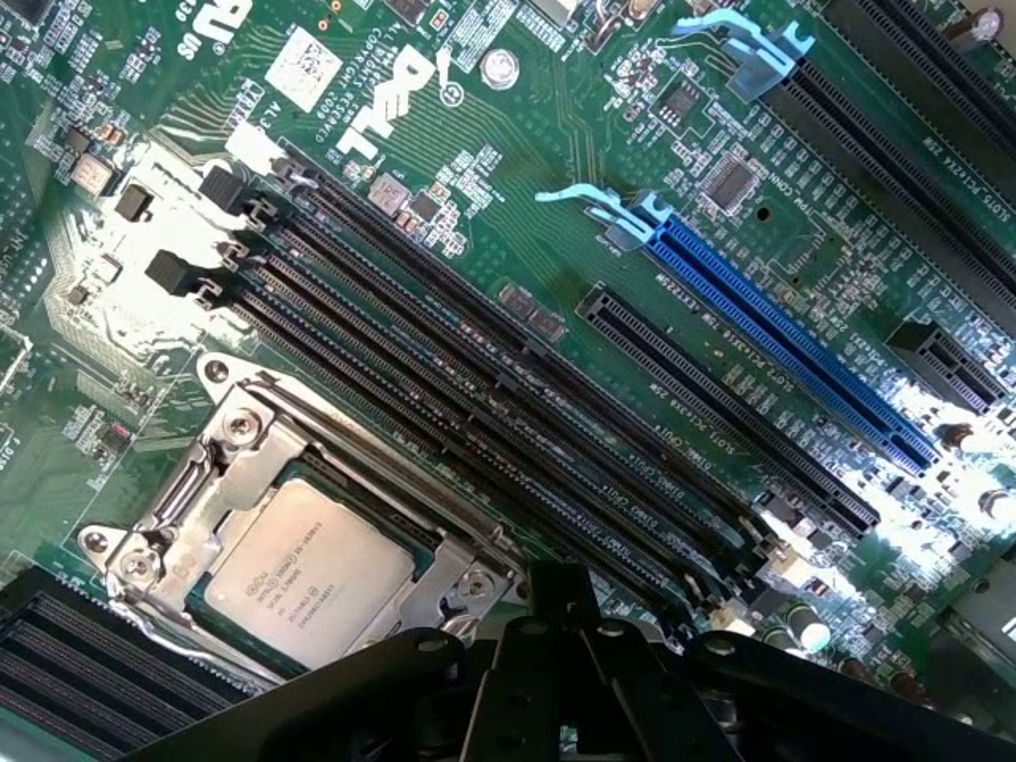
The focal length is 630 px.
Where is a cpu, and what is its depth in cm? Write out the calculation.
Position in the image: (310, 569)
Endpoints: (248, 533), (370, 625)
Apparent size = sqrt((370 - 248)^2 + (625 - 533)^2) = 153 px
Actual size ≈ 3.7 cm
Depth = focal length * actual size / apparent size = 630 * 3.7 / 153 = 15.2 cm
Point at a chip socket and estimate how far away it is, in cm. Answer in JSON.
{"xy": [240, 478], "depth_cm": 14.5}
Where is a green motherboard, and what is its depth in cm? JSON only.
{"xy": [524, 177], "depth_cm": 13.7}
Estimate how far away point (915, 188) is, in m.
0.13
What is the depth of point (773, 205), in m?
0.14
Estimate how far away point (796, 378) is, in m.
0.14
